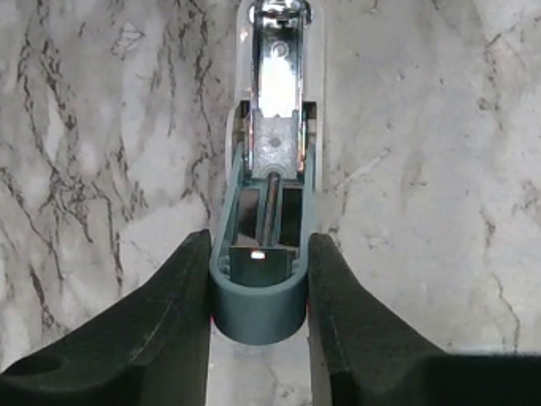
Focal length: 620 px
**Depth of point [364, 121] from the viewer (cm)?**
19.6 centimetres

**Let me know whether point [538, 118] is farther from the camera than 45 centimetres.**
No

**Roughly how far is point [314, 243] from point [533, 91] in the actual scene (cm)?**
10.2 centimetres

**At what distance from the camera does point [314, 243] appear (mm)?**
138 millimetres

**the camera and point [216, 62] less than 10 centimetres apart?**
No

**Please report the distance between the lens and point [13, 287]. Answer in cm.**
20.6 centimetres

